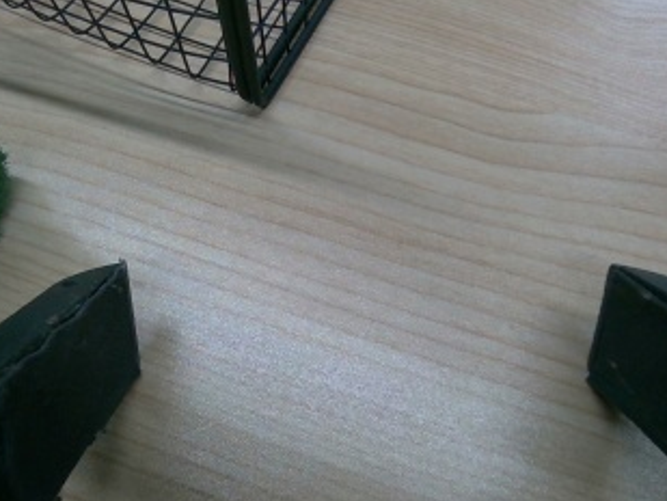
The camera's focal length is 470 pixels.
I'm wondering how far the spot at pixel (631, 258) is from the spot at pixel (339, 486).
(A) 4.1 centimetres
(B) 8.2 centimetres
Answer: B
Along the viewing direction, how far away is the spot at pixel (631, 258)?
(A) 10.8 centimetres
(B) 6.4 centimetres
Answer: A
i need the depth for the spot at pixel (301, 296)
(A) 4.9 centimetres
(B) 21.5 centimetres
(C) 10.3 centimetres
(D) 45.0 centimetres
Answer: C
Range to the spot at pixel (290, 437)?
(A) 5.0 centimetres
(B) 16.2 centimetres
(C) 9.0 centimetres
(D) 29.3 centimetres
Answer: C
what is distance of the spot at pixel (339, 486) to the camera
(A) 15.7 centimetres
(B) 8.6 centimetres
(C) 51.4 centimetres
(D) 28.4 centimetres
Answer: B
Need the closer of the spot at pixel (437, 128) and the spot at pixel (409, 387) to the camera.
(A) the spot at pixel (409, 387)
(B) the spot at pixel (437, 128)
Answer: A
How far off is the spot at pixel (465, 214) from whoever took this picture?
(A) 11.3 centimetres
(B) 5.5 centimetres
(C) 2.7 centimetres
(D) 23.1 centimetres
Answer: A
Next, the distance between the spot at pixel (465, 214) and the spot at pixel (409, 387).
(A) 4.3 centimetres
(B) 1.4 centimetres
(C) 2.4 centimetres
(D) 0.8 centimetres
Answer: A
